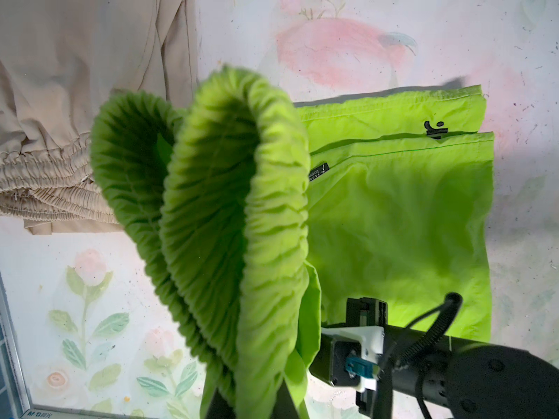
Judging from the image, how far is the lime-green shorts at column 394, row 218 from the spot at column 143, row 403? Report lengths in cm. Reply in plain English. Just about 43 cm.
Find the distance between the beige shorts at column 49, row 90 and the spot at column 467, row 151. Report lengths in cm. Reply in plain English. It's about 50 cm.
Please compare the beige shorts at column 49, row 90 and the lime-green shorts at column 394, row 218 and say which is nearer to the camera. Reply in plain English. the beige shorts
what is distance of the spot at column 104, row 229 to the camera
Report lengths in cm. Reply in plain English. I'd say 28 cm.
